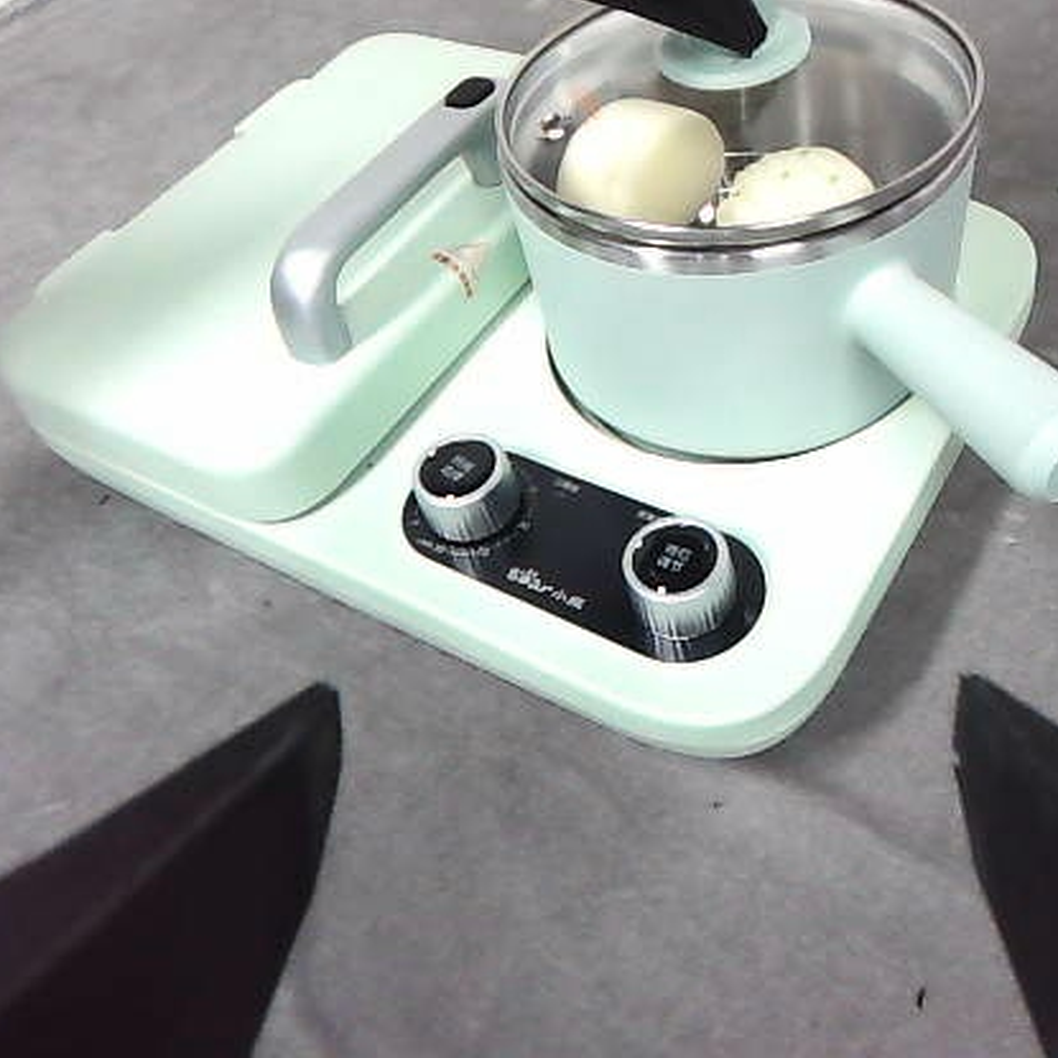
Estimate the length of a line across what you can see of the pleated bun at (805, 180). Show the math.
True size: about 4.9 cm
Endpoints: (717, 210), (855, 164)
Size in pixels = sqrt((855 - 717)^2 + (210 - 164)^2) = 145 px
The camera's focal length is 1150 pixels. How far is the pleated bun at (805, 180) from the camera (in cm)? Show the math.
Distance = focal length * true size / size in pixels = 1150 * 4.9 / 145 = 38.9 cm
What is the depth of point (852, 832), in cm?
35.9
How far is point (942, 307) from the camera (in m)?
0.340
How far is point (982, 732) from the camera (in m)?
0.109
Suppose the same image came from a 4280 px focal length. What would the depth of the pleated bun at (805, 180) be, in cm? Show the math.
Distance = focal length * true size / size in pixels = 4280 * 4.9 / 145 = 144.6 cm
